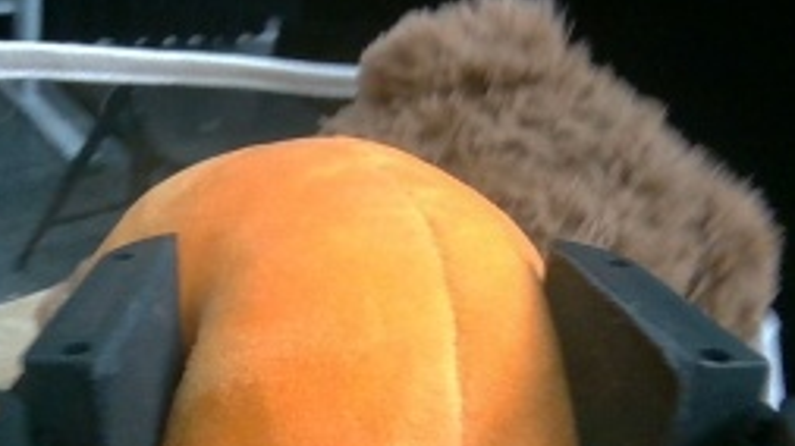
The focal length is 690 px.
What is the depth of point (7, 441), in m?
0.065
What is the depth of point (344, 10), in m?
1.071
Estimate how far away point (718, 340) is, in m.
0.075
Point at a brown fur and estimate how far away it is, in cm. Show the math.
Pixel: (491, 98)
Edge pixels: (383, 35), (776, 245)
Span in the image = √((776 - 383)² + (245 - 35)²) = 446 px
Actual span ≈ 13.1 cm
Distance = focal length · actual span / span in the image = 690 · 13.1 / 446 = 20.3 cm
